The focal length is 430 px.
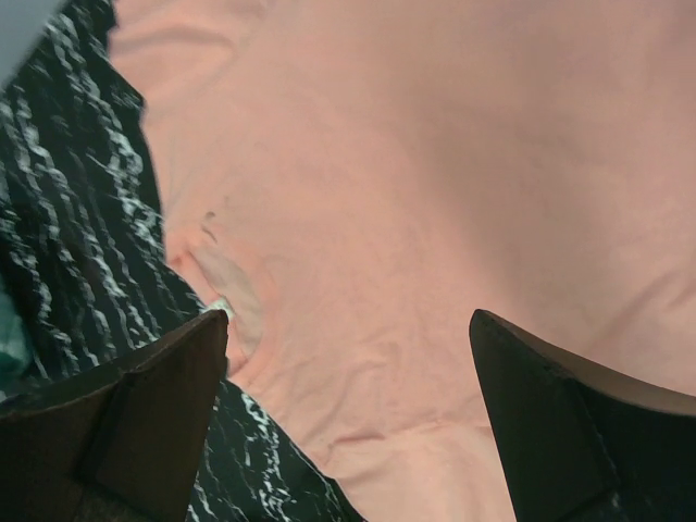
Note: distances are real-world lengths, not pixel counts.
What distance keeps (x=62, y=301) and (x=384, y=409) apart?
0.49 m

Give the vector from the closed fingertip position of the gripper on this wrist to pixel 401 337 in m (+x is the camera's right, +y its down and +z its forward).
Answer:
(0.046, 0.046, 0.237)

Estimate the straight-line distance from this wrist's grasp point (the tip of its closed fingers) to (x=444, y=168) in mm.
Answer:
229

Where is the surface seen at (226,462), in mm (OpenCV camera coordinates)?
(-155, 243, 521)

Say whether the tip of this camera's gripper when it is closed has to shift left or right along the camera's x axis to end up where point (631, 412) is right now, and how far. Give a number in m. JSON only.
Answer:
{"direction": "right", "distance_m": 0.044}

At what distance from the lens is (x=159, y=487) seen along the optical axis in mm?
97

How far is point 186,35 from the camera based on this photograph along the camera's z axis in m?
0.42

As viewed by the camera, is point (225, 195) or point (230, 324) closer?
point (225, 195)

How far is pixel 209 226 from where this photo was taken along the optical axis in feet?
1.50

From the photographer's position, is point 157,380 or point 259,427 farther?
point 259,427

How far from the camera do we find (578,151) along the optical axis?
29.9 centimetres

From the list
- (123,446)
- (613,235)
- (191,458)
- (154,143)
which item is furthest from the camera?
(154,143)

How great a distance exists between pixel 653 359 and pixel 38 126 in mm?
719

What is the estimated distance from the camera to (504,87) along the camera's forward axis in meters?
0.31

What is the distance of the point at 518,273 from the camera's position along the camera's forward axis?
0.33 m

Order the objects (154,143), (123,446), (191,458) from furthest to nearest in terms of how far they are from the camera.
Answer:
(154,143) > (191,458) > (123,446)

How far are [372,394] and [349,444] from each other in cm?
6.7

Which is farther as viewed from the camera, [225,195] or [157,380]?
[225,195]

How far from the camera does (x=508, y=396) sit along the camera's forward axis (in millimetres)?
114

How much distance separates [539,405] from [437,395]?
300mm

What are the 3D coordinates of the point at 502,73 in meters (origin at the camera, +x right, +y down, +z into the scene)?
(0.110, -0.141, 0.310)

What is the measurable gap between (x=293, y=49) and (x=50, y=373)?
0.62 m

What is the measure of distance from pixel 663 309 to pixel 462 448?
19.9 cm

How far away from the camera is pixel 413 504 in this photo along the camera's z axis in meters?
0.42

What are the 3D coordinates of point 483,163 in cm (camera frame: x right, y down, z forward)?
(10.1, -7.9, 32.8)

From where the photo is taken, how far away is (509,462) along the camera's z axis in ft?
0.38

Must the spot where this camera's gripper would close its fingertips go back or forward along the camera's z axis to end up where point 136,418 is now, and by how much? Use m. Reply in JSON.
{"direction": "back", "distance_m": 0.063}
